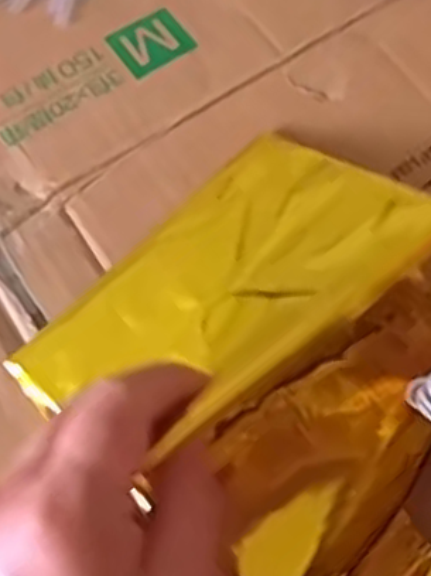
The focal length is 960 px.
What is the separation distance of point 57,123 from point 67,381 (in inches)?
5.07

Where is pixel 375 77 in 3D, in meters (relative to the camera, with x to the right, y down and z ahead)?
(0.072, -0.095, 0.420)

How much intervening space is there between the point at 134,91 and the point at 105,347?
13.0 centimetres

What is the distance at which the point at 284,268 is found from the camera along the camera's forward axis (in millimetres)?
357

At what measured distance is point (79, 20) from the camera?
0.464 meters

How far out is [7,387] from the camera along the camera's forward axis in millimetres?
383

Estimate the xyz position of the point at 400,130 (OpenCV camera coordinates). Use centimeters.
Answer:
(8.0, -6.8, 40.7)

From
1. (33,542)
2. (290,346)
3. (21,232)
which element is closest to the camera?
(33,542)

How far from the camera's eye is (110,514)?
0.262 meters

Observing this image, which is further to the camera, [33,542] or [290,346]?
[290,346]

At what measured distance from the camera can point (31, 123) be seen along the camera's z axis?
17.21 inches

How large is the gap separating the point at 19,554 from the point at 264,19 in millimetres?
280

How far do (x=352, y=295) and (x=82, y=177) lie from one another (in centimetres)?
14.2

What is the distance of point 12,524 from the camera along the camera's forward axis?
25.7 centimetres

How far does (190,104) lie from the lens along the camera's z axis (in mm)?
427

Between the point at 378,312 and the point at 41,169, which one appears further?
the point at 41,169

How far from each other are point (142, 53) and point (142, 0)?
3.5cm

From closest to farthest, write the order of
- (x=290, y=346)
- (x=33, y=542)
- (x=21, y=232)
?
1. (x=33, y=542)
2. (x=290, y=346)
3. (x=21, y=232)

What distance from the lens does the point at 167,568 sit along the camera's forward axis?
27.5 centimetres

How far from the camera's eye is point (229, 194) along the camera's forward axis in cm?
39.0

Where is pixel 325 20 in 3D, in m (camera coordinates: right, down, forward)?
(0.051, -0.125, 0.435)

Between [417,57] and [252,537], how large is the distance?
0.221 metres

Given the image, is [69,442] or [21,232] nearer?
[69,442]
